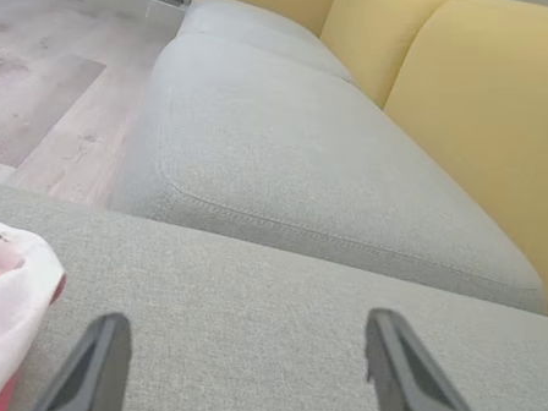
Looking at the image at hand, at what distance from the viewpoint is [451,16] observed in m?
1.568

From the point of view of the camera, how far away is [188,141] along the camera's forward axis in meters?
0.793

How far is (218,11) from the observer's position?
2.277 m

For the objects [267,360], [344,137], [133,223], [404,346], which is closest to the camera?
[404,346]

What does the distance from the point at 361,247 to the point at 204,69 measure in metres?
0.626

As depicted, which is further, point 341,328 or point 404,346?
point 341,328

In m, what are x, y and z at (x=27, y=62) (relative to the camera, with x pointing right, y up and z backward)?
(-0.877, 0.508, -2.161)

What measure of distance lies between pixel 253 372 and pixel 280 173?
0.450 m

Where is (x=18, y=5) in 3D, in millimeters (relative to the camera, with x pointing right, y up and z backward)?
(-1250, 982, -2998)

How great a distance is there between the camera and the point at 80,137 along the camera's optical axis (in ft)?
5.490

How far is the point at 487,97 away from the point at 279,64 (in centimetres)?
48.1

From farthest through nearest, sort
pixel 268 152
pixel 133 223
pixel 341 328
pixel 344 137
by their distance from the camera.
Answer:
pixel 344 137 > pixel 268 152 > pixel 133 223 > pixel 341 328

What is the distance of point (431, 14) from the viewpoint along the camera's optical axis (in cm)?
176.7

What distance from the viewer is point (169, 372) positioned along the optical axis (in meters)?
0.309

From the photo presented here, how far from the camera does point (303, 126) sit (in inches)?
38.54

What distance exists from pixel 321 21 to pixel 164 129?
2.245 meters

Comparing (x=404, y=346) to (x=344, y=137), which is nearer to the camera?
(x=404, y=346)

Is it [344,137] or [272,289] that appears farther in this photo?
[344,137]

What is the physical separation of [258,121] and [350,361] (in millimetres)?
594

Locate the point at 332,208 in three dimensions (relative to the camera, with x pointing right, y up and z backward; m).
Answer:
(0.072, -0.005, -0.736)

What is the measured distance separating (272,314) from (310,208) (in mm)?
334

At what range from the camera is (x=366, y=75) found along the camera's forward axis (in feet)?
6.717

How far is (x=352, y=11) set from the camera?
2.502 m
